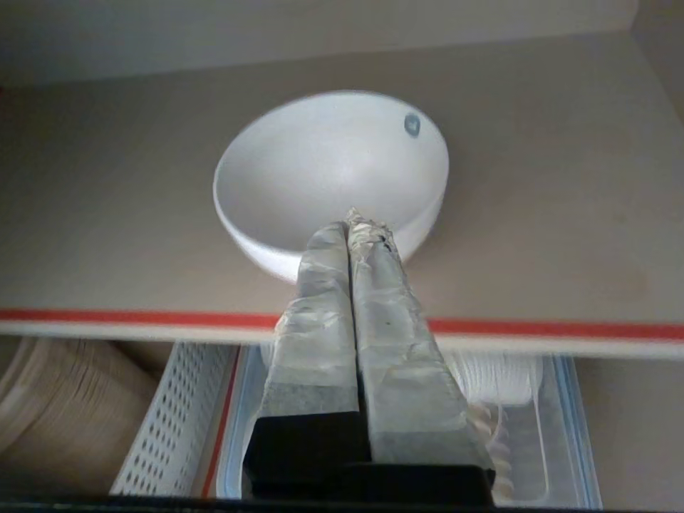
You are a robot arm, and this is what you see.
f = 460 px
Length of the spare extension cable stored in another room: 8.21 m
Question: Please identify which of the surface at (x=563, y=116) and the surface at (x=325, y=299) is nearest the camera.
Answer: the surface at (x=325, y=299)

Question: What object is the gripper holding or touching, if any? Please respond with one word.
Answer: Bowl

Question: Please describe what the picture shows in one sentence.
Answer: A gripper with fingers wrapped in worn, silvery tape reaches to the rim of a white bowl on a shelf with a red-striped edge, above a lower level holding a perforated white container and a clear bin.

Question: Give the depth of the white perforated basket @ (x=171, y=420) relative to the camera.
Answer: 0.508 m

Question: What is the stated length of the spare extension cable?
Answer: The stated length of the spare extension cable is 8.21 m.

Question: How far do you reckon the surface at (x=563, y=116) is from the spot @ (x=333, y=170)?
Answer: 0.167 m

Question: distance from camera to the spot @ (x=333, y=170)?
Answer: 0.292 m

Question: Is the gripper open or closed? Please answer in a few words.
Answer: It is nearly closed.

